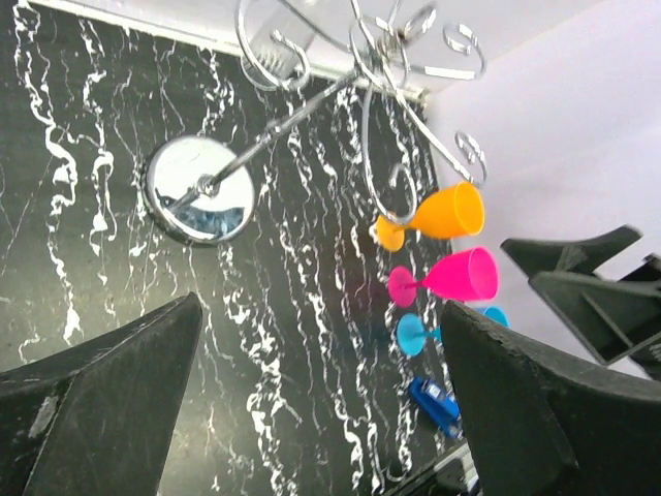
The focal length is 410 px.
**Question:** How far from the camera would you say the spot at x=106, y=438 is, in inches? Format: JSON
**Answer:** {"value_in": 3.4}

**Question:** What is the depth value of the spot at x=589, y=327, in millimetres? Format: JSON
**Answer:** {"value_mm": 296}

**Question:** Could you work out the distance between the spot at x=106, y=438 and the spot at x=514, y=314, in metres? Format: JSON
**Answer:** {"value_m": 0.867}

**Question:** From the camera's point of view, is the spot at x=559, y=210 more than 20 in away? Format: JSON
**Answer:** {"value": true}

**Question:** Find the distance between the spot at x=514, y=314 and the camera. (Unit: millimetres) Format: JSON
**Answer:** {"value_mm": 828}

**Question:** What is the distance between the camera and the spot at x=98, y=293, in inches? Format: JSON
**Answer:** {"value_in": 16.8}

